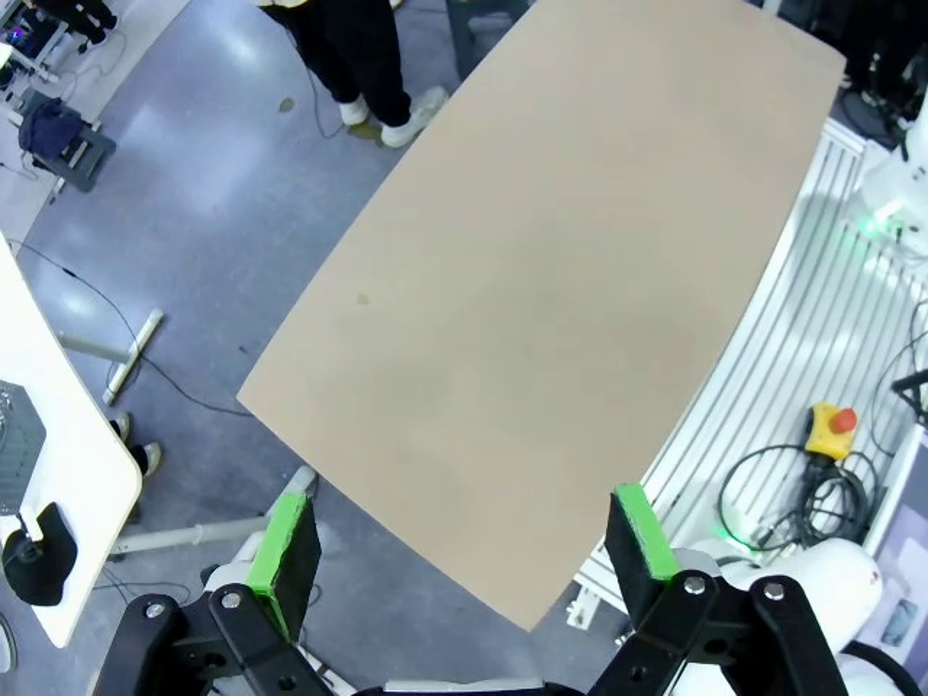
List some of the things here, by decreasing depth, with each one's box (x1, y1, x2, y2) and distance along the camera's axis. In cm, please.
dark office chair: [20, 88, 116, 193]; 230.2 cm
white shoe: [113, 412, 130, 444]; 188.7 cm
white shoe: [381, 87, 450, 148]; 185.2 cm
white shoe: [338, 96, 370, 126]; 185.0 cm
white shoe: [144, 442, 162, 477]; 182.1 cm
white desk: [0, 244, 142, 647]; 89.1 cm

